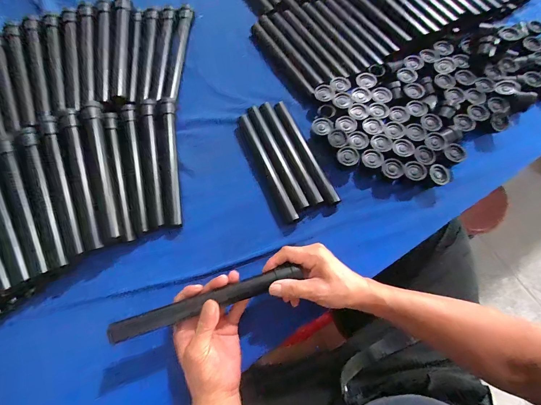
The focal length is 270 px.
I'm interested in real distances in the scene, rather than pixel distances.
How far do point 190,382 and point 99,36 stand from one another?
0.623m

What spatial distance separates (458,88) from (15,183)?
759 mm

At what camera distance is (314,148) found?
0.467 metres

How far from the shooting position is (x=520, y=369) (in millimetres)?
303

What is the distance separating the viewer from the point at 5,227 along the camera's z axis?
39.3 centimetres

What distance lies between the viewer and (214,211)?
1.463ft

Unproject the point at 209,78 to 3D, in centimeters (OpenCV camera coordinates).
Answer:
(-12.5, -25.3, 54.0)

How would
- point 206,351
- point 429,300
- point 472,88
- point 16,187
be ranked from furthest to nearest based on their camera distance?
point 472,88 → point 16,187 → point 429,300 → point 206,351

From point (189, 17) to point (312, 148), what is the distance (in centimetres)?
40.5

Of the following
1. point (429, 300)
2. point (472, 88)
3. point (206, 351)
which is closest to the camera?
point (206, 351)

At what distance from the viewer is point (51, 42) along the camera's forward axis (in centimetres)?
51.4

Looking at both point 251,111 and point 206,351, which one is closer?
point 206,351

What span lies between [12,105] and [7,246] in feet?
0.872

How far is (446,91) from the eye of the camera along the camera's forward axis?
48.1 centimetres

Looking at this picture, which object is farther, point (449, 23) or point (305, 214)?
point (449, 23)

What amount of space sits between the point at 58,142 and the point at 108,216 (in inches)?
6.22

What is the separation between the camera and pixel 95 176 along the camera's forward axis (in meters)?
0.422

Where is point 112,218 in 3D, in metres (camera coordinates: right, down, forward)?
(-0.246, 0.026, 0.413)

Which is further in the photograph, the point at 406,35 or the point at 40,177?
the point at 406,35

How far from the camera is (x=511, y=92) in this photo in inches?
18.55

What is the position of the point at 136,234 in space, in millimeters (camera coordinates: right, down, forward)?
(-210, 51, 418)

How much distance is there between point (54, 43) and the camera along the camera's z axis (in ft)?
1.685

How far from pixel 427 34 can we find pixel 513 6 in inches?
7.70
